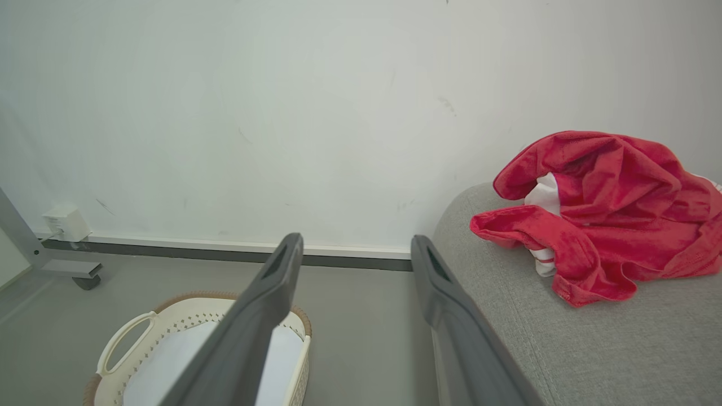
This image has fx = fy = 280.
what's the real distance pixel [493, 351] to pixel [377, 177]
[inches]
22.3
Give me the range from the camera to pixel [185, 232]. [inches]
30.1
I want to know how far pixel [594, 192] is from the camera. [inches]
8.8
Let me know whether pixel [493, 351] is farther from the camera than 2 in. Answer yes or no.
yes
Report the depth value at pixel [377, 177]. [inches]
24.0
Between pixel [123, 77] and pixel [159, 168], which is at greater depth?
pixel [159, 168]
